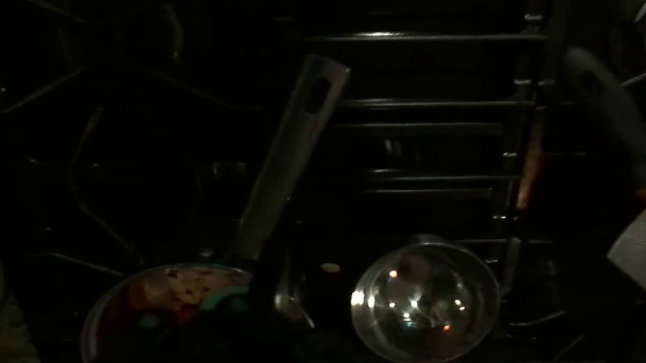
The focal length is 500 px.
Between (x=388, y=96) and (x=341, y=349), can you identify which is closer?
(x=341, y=349)

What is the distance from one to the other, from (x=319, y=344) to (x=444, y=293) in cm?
36.8

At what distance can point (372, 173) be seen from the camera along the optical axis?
0.45 metres

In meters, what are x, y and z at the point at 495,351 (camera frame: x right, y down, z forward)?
(0.188, 0.186, 0.541)

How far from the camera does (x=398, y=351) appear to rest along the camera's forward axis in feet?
1.41

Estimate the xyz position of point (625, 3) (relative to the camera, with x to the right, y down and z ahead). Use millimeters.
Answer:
(238, -140, 402)

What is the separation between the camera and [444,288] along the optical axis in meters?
0.44

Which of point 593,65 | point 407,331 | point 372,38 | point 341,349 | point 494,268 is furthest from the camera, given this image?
point 494,268

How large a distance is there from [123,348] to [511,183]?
1.353 ft

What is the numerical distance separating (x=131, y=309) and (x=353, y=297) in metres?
0.20

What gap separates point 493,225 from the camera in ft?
1.54

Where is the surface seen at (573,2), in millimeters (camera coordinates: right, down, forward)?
(195, -139, 399)

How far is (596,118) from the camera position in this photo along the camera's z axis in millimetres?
344

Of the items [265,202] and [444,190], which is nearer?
[265,202]

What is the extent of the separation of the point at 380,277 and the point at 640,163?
0.707 feet

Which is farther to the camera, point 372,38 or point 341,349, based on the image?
point 372,38

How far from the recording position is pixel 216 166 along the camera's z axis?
423mm

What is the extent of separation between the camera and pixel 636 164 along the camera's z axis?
1.209ft

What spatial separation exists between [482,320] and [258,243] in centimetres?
20.9

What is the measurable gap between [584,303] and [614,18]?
353mm

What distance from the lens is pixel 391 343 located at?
16.95 inches

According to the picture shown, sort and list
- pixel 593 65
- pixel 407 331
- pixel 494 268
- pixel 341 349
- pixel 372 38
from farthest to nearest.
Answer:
1. pixel 494 268
2. pixel 407 331
3. pixel 372 38
4. pixel 593 65
5. pixel 341 349

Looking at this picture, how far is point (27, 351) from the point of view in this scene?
57.9 centimetres
